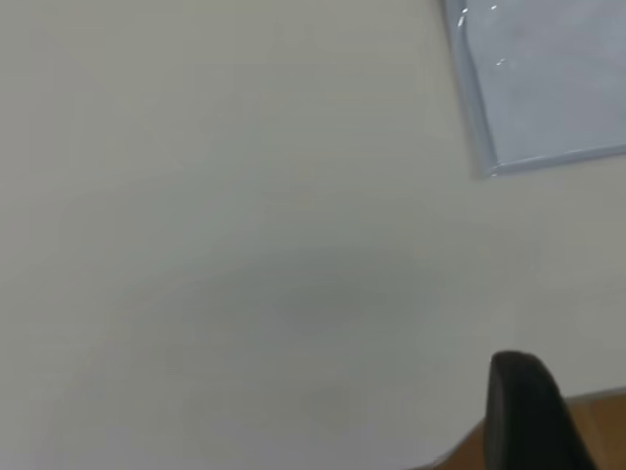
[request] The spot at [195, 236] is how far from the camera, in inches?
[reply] 20.8 inches.
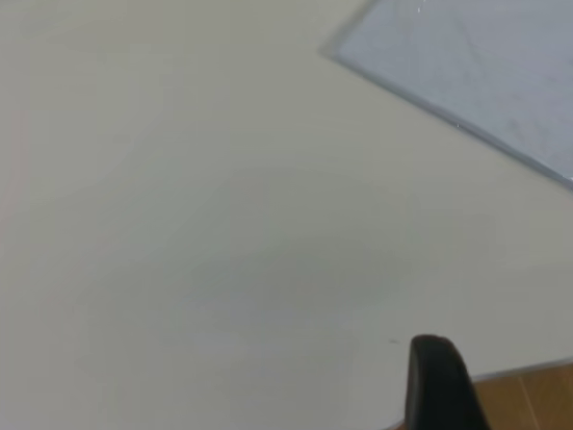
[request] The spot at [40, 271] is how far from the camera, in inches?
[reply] 20.5 inches.
